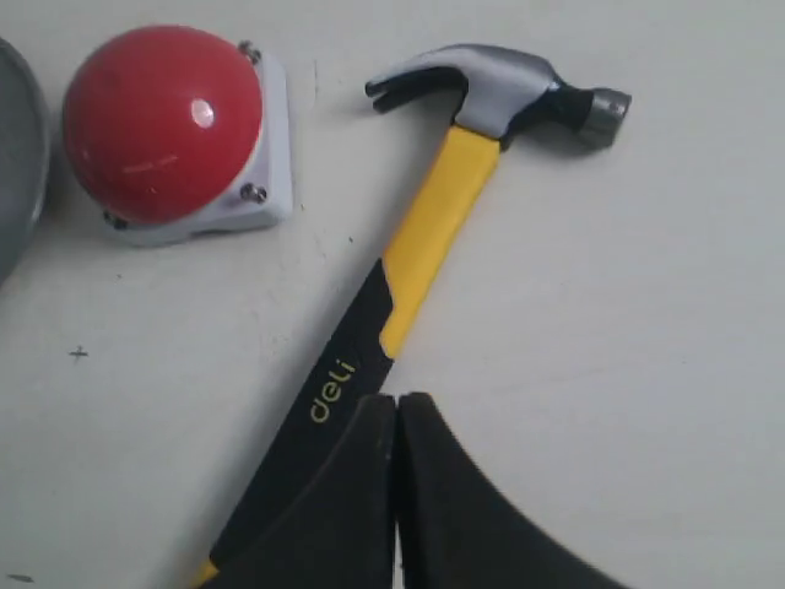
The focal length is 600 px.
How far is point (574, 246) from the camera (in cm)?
25.6
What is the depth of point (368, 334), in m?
0.25
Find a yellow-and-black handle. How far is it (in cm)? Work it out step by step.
Location: (352, 367)
Edge pixels: (325, 349), (382, 382)
Apparent size = sqrt((382 - 325)^2 + (382 - 349)^2) = 66 px
Real size ≈ 2.7 cm
Depth = focal length * real size / apparent size = 600 * 2.7 / 66 = 24.5 cm
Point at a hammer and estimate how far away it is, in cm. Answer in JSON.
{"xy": [513, 91], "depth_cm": 25.2}
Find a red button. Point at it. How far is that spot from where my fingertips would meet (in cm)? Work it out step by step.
Where the fingertips would meet: pixel (398, 441), depth ≈ 12.0 cm
Red button: pixel (162, 111), depth ≈ 23.7 cm
Forward = object depth - fingertip depth = 23.7 - 12.0 = 11.7 cm
Right of the fingertips ≈ -9.0 cm
Down from the fingertips ≈ -9.6 cm
Distance = sqrt(forward^2 + right^2 + down^2) = sqrt(11.7^2 + (-9.0)^2 + (-9.6)^2) = 17.6 cm
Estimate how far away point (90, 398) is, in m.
0.30
